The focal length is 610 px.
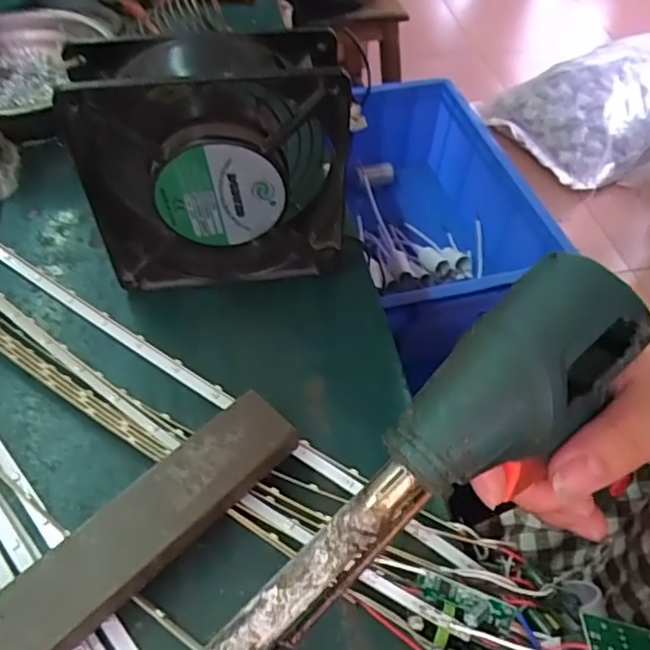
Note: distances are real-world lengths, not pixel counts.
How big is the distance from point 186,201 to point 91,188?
42 mm

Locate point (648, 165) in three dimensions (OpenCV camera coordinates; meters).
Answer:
(0.911, -0.448, 1.717)

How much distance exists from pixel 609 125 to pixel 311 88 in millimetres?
1786

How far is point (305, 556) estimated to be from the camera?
0.584 feet

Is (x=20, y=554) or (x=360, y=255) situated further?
(x=360, y=255)

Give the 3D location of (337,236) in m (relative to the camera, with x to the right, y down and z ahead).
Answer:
(0.006, -0.046, 0.315)

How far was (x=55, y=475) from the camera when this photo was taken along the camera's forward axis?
260mm

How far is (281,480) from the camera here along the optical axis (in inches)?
10.05

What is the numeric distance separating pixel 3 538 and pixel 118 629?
0.194 ft

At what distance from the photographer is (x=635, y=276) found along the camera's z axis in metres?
1.559

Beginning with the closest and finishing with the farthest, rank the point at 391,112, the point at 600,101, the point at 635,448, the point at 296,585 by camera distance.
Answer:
the point at 296,585, the point at 635,448, the point at 391,112, the point at 600,101

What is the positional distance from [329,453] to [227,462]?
2.01 inches

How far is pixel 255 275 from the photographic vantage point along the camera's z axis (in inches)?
13.05

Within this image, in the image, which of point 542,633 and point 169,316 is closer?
point 542,633

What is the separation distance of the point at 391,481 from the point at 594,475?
0.073 metres

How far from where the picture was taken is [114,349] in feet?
0.996

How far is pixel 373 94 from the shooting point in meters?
1.084

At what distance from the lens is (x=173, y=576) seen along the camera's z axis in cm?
23.7

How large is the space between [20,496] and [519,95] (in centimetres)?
192.8

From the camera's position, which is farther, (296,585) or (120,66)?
(120,66)

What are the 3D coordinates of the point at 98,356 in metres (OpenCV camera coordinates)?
(-0.112, 0.016, 0.301)

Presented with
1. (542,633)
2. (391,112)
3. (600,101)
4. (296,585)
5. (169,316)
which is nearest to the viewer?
(296,585)

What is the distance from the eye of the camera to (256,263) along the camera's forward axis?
33.9 centimetres
